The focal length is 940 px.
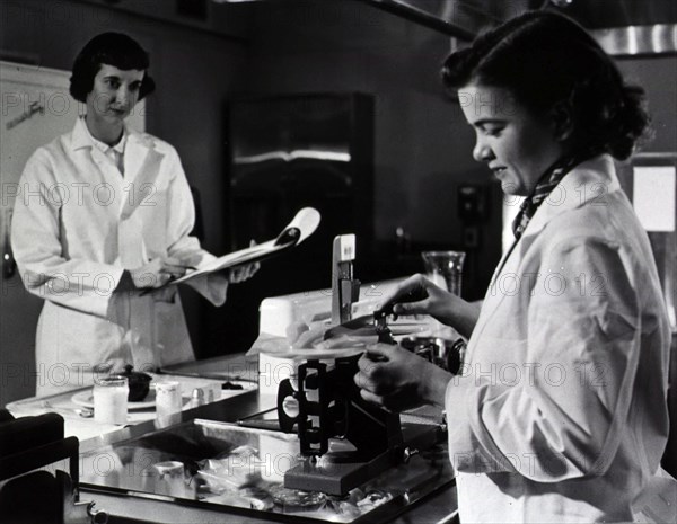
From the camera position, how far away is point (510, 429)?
1.42m

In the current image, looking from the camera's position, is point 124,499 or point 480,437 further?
point 124,499

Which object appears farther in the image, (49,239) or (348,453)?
(49,239)

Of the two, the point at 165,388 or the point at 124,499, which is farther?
the point at 165,388

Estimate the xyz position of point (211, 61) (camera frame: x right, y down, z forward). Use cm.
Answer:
(-52, -82, 382)

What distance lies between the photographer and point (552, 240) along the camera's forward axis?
1.46 metres

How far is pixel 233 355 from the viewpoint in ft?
12.0

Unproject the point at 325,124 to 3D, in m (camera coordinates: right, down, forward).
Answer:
(-0.07, -0.76, 5.23)

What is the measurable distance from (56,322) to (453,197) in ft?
11.3

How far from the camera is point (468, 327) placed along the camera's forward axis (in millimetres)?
1951

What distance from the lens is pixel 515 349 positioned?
149 cm

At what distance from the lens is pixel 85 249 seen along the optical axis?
2.84 m

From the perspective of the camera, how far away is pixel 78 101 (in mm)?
2814

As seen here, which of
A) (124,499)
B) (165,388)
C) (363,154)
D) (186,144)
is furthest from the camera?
(363,154)

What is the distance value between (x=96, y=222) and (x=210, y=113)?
111cm

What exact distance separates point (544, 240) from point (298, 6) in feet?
12.1

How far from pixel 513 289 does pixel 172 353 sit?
1.99m

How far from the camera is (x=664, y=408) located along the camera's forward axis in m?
1.54

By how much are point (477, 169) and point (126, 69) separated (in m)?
3.10

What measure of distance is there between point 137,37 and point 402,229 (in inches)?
117

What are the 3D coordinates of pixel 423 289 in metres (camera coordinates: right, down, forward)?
(0.18, 0.06, 1.94)

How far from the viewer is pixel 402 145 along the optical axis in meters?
5.80

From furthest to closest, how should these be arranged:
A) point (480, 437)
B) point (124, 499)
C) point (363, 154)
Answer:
point (363, 154)
point (124, 499)
point (480, 437)
